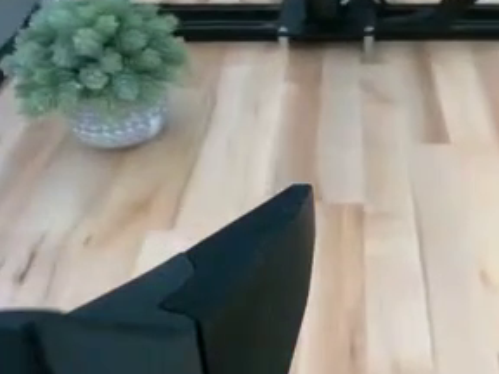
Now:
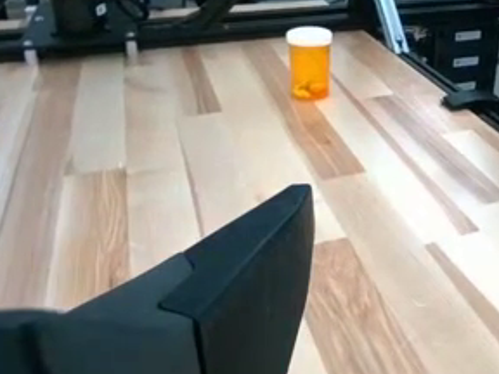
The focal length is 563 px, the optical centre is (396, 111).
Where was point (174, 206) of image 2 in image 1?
[403, 266]
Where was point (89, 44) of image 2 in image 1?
[333, 36]
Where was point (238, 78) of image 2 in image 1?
[466, 98]
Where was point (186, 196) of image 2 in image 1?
[414, 255]
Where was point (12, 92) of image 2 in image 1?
[269, 83]
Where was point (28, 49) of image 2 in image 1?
[282, 35]
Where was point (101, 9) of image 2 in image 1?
[345, 0]
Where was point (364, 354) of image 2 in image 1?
out of view
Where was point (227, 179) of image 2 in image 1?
[453, 240]
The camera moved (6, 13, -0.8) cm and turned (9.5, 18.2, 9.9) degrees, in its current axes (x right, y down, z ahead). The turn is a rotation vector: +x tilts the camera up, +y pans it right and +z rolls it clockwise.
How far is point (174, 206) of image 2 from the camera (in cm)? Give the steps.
In image 1: (403, 266)
Lens distortion: small
Without the rotation = (403, 266) rotated by (-9.5, -18.2, -9.9) degrees = (253, 394)
Shift in y = 394 - 206 = 188 px
Pixels from centre = 394 - 111 = 283 px
Depth = (focal length * move down - pixels from centre * move ahead) / shift = (563 * 13 - 283 * (-0.8)) / 188 = (7319 - (-226.4)) / 188 = 7545.4 / 188 = 40.1 cm
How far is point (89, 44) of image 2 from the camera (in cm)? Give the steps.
In image 1: (333, 36)
Lens distortion: small
Without the rotation = (333, 36) rotated by (-9.5, -18.2, -9.9) degrees = (135, 157)
Shift in y = 157 - 44 = 113 px
Pixels from centre = 157 - 111 = 46 px
Depth = (focal length * move down - pixels from centre * move ahead) / shift = (563 * 13 - 46 * (-0.8)) / 113 = (7319 - (-36.8)) / 113 = 7355.8 / 113 = 65.1 cm
